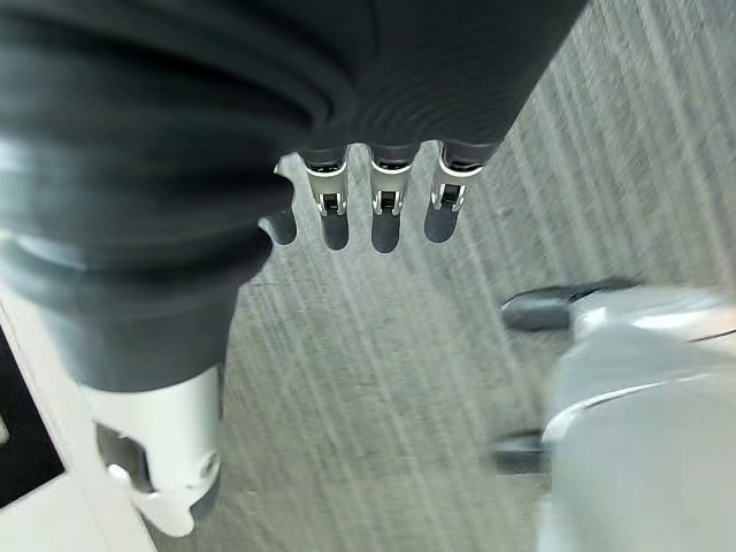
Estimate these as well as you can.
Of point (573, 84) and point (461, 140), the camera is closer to point (461, 140).
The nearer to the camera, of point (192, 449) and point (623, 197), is point (192, 449).
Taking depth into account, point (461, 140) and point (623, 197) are 23.2 inches apart.
